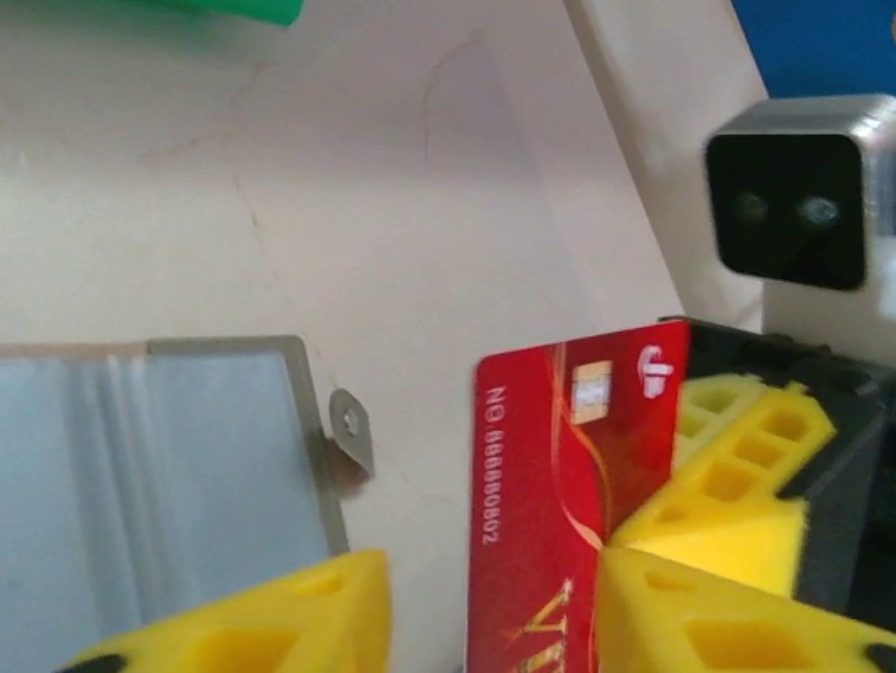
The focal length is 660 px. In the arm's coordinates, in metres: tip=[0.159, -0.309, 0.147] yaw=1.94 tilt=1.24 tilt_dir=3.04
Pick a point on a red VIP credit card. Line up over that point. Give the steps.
Red VIP credit card: at (557, 522)
Going straight down, the gripper lands at: (75, 651)
Error right in the image ≈ 0.024 m
Error up in the image ≈ 0.014 m
Image right, in the arm's axes = (cos(yaw), sin(yaw)) = (cos(1.94), sin(1.94)) = (-0.361, 0.933)
Image up, in the arm's axes = (-sin(yaw), cos(yaw)) = (-0.933, -0.361)
Move = error right · image right + error up · image up = 0.024 · (-0.361, 0.933) + 0.014 · (-0.933, -0.361) = (-0.022, 0.017) m
Goal = tip + move = (0.159, -0.309) + (-0.022, 0.017) = (0.137, -0.292) m
Length of the move = √((-0.022)² + 0.017²) = 0.028 m
Lined up already (within 0.02 m)? 0.028 ≥ 0.02, so no
